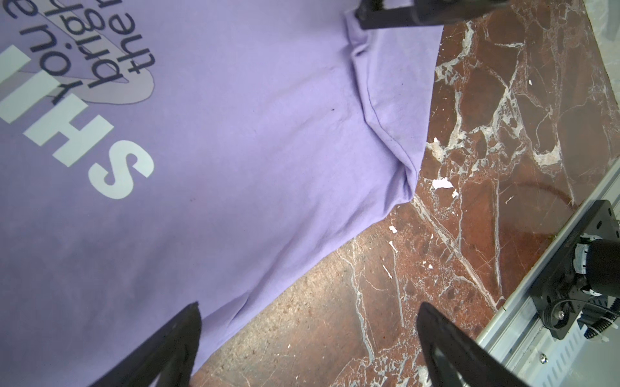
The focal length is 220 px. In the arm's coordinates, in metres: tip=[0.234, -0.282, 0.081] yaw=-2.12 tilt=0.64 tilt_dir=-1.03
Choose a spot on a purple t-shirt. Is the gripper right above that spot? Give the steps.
Purple t-shirt: at (214, 133)
Spot straight below the gripper: (275, 274)
Error right in the picture ≈ -0.045 m
Error up in the picture ≈ 0.095 m
Picture right, in the arm's axes = (cos(yaw), sin(yaw)) = (cos(-2.12), sin(-2.12)) = (-0.522, -0.853)
Picture up, in the arm's axes = (-sin(yaw), cos(yaw)) = (0.853, -0.522)
Move = error right × picture right + error up × picture up = -0.045 × (-0.522, -0.853) + 0.095 × (0.853, -0.522) = (0.105, -0.011) m
Goal = tip + move = (0.234, -0.282) + (0.105, -0.011) = (0.339, -0.293) m
Length of the move = √(0.105² + (-0.011)²) = 0.106 m
Lined up (within 0.02 m)? 0.106 ≥ 0.02, so no
